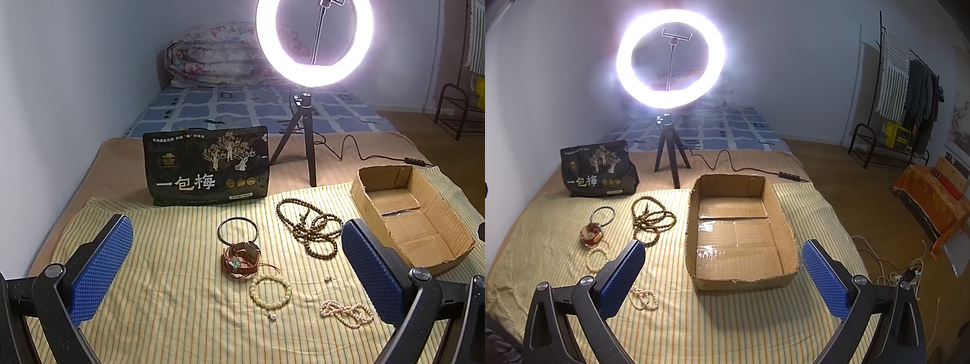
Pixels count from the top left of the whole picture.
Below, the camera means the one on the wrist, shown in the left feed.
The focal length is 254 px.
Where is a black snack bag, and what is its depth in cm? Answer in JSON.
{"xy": [206, 166], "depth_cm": 47.6}
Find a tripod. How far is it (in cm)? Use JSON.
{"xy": [309, 144], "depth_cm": 54.1}
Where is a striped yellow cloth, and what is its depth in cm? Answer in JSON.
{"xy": [160, 297], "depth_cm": 30.9}
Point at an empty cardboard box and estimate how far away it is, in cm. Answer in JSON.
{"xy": [411, 219], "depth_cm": 41.0}
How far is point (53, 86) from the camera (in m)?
0.433
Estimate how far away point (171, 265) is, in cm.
36.3
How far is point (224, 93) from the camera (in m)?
1.171
